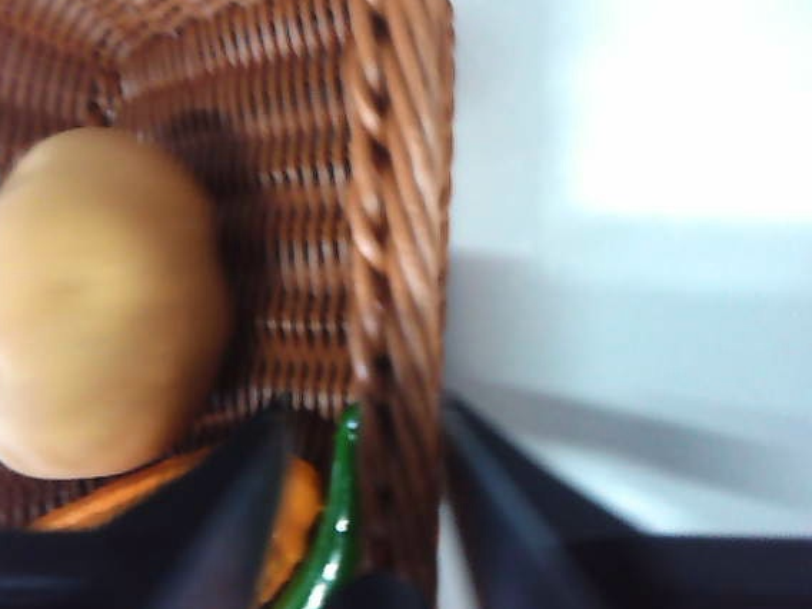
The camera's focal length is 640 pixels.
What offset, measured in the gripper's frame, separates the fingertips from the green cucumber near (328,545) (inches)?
0 inches to the left, 0 inches down, 1 inch back

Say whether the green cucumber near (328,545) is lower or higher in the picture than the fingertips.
lower

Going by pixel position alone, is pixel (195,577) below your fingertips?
yes

